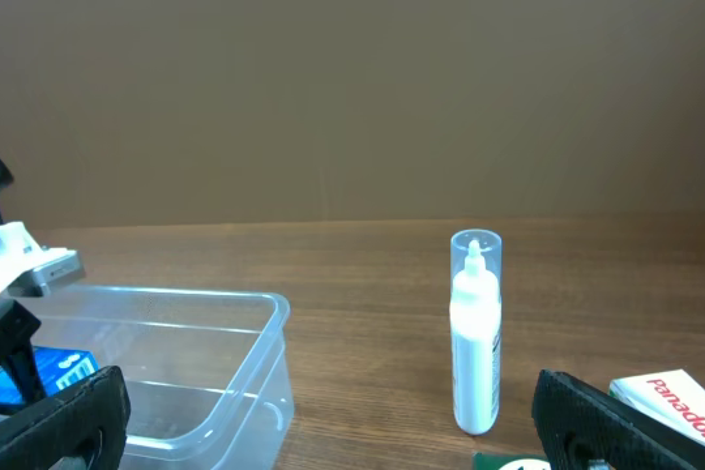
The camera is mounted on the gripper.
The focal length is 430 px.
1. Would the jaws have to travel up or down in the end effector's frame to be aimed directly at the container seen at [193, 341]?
down
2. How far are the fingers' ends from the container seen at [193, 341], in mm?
283 mm
